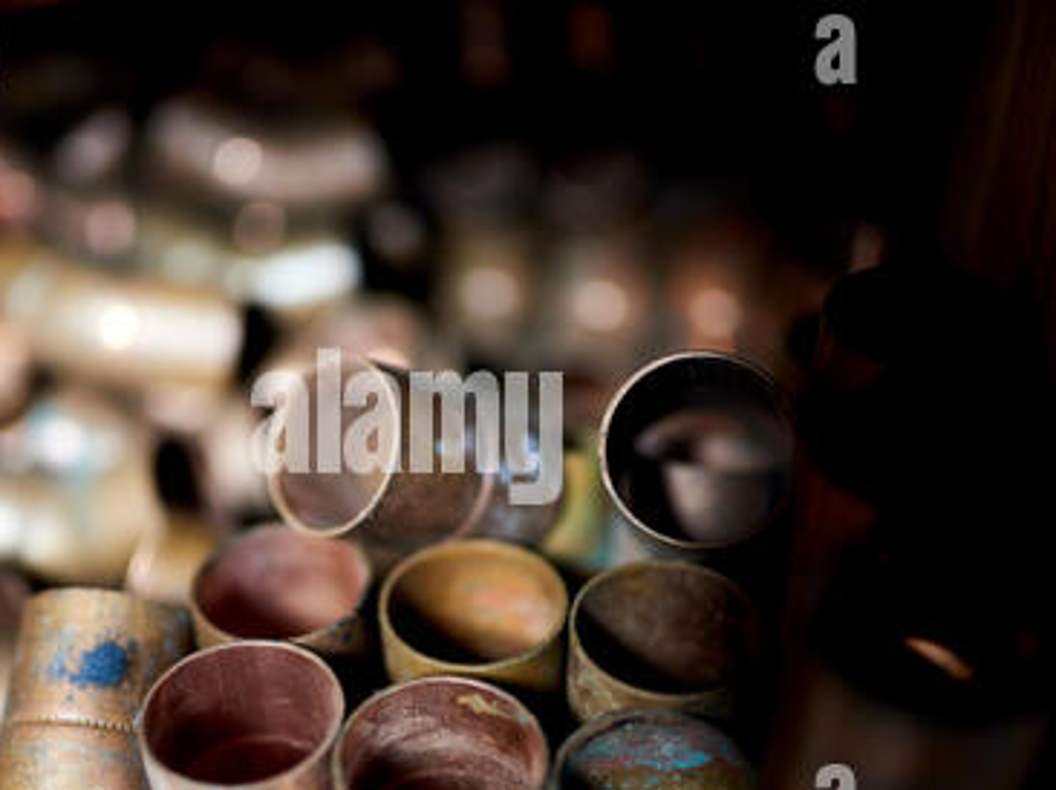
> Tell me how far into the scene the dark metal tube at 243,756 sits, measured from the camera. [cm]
about 23.0 centimetres
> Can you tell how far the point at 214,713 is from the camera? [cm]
about 22.5 centimetres
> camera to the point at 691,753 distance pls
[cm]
about 20.7 centimetres
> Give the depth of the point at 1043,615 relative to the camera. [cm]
about 17.3 centimetres
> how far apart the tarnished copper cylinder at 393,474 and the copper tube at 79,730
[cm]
about 5.8 centimetres
